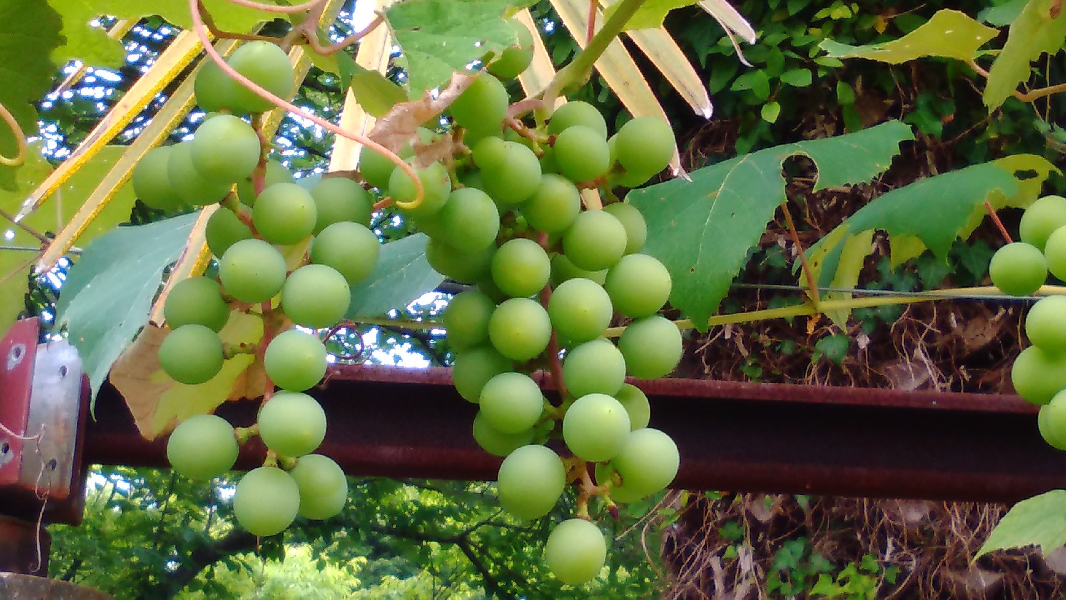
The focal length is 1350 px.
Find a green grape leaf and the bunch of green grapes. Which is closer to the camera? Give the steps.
Green grape leaf: at (743, 208), depth ~ 45.0 cm
Bunch of green grapes: at (548, 296), depth ~ 35.5 cm
Compare the depths: 35.5 < 45.0
Closer to the camera: bunch of green grapes
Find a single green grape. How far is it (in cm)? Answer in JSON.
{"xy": [531, 481], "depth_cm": 32.2}
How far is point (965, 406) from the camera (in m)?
0.557
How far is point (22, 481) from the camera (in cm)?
43.0
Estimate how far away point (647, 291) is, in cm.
34.9
